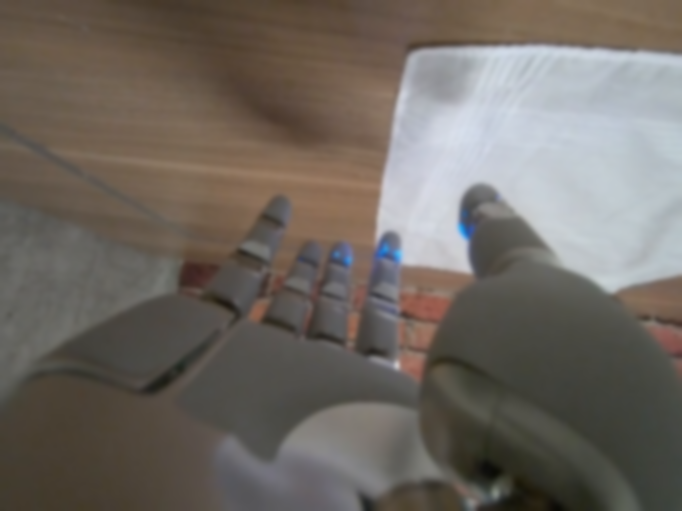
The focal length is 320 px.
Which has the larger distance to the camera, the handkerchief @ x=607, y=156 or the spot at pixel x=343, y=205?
the spot at pixel x=343, y=205

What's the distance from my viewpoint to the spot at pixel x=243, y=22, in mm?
roughly 144 mm

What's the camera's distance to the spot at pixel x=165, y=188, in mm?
roughly 349 mm

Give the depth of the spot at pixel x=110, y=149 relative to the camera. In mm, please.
roughly 279 mm

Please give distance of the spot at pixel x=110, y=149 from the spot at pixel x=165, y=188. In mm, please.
roughly 72 mm

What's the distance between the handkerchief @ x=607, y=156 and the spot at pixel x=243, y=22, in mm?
roughly 216 mm

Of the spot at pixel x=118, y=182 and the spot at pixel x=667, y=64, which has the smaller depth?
the spot at pixel x=667, y=64

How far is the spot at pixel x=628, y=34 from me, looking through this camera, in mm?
roughly 120 mm

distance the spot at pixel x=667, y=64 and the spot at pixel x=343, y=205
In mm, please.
roughly 237 mm

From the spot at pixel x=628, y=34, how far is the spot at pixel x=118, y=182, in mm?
roughly 418 mm

